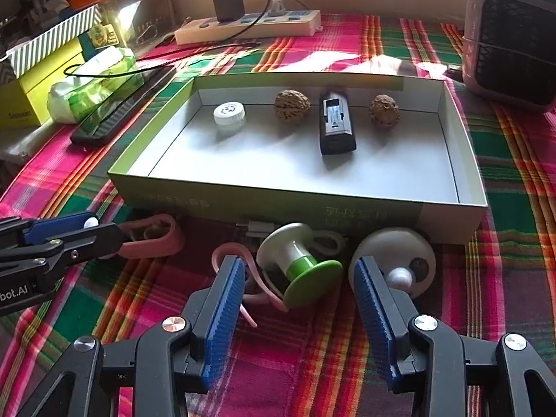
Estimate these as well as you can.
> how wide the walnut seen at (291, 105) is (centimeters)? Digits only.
3.0
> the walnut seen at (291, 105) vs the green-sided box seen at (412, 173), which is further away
walnut
